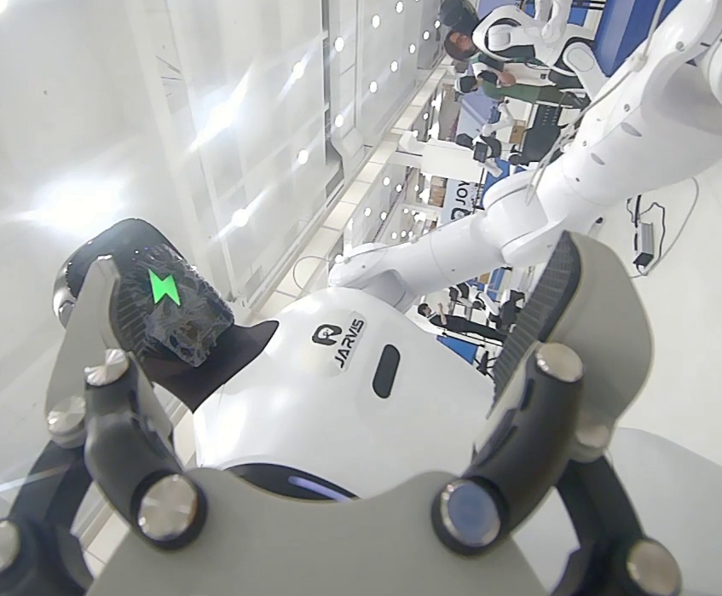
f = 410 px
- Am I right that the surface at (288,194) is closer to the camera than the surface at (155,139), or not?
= no
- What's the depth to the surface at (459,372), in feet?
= 1.7
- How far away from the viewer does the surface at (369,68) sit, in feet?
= 22.2
